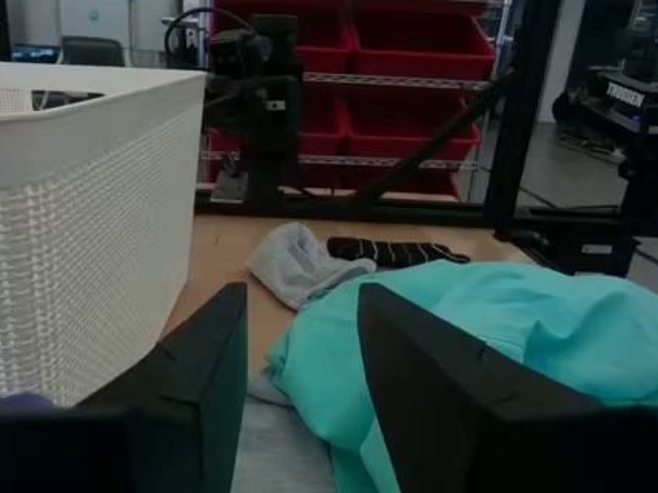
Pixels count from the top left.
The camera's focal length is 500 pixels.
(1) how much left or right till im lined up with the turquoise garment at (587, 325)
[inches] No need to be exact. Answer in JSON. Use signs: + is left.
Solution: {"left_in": -8}
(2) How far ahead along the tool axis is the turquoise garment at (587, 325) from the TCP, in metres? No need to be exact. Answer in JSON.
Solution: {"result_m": 0.17}
